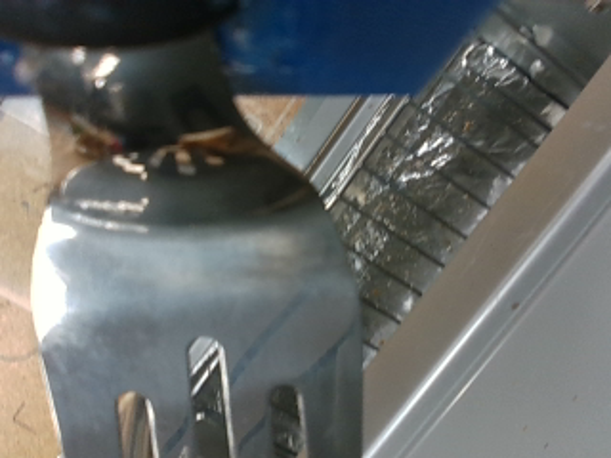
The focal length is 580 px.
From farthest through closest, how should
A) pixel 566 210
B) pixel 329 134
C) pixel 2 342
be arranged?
pixel 2 342
pixel 329 134
pixel 566 210

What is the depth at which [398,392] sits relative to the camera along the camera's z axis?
17.7 centimetres

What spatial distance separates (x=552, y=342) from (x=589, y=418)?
3.1 cm

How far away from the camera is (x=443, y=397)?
17.4 centimetres

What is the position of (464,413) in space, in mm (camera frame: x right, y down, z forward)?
(45, 56, 175)

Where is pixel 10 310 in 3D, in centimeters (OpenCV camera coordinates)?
(-21.0, 5.8, 40.6)

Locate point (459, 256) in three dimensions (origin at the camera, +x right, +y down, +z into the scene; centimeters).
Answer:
(4.5, 0.9, 18.1)

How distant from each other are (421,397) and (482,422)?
20mm

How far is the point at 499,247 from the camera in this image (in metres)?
0.173

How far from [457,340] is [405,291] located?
0.528ft

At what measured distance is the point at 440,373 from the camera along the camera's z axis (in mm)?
173

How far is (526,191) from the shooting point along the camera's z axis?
0.574 ft

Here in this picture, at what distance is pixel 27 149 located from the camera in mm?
374

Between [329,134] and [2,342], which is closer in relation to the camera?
[329,134]

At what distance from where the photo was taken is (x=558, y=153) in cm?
17.2

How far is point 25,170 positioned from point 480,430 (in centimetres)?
32.5

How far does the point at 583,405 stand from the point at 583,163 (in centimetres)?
7.4

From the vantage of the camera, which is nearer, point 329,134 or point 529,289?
point 529,289

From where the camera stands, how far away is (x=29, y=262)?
1.304ft

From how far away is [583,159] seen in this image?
166 mm

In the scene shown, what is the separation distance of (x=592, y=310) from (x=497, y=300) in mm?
28

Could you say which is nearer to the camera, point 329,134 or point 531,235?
point 531,235

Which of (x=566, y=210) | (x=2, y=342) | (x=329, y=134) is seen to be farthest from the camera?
(x=2, y=342)
